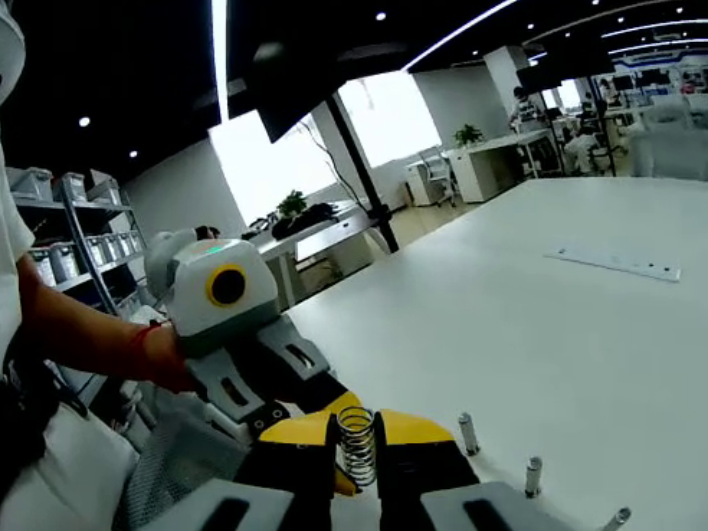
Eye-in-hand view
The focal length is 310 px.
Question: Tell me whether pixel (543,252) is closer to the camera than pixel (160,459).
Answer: no

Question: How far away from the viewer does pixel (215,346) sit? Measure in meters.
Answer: 0.183

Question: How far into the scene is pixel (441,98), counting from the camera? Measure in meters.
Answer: 5.163

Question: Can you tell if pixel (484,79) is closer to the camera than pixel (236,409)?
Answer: no

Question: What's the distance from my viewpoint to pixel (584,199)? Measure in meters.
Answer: 0.674

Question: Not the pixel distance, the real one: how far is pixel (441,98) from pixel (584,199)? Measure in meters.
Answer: 5.557

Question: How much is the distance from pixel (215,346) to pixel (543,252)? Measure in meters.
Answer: 0.599

